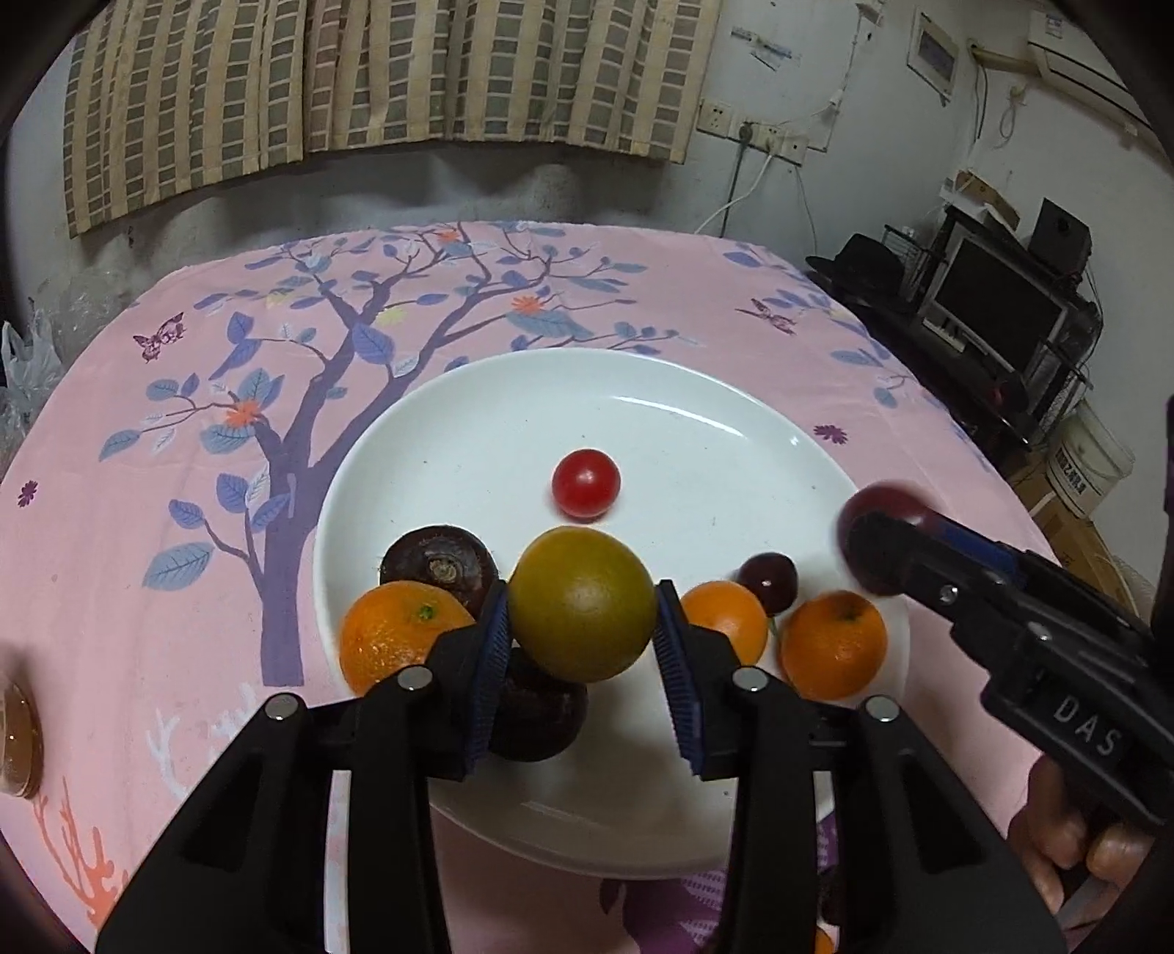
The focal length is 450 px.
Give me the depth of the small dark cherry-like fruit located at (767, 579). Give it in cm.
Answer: 17.1
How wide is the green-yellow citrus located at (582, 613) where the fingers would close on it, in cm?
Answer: 4.0
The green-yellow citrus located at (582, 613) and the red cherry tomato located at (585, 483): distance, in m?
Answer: 0.093
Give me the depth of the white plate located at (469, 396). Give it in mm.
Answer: 225
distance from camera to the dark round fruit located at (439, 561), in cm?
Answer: 15.1
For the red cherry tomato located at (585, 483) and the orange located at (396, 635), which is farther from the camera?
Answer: red cherry tomato
